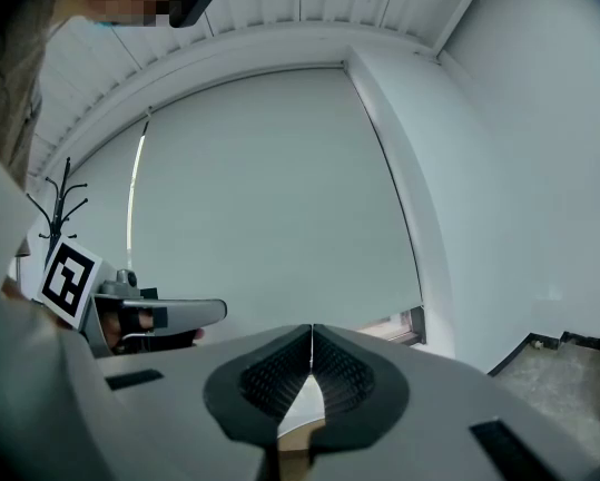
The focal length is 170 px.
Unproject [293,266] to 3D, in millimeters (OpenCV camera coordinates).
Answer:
(-33, 126, 807)

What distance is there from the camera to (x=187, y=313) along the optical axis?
0.137m

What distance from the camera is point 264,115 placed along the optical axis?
955 millimetres

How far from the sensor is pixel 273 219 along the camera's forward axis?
0.844m

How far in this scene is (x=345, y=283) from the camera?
2.582 feet

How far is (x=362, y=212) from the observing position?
0.838 metres

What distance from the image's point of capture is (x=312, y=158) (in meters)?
0.892

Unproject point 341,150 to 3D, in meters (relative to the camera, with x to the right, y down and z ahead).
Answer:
(0.231, -0.523, 0.898)

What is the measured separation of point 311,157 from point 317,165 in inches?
2.48

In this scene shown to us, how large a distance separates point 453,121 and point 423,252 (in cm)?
92.4

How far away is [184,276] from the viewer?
32.25 inches

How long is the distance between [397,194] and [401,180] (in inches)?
3.10

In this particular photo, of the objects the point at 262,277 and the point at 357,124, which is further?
the point at 357,124

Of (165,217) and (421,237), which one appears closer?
(421,237)

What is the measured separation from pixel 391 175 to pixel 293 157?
0.575 m

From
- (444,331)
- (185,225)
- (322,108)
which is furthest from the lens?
(322,108)

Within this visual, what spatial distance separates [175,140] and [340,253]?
4.375ft

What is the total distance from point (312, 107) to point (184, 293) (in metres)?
1.366

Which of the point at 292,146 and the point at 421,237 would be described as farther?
the point at 292,146

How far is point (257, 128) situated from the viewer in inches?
36.91

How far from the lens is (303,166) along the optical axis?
885 millimetres

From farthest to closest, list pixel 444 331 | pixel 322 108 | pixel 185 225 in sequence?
pixel 322 108
pixel 185 225
pixel 444 331

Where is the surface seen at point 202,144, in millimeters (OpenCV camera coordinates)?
(-637, -617, 938)
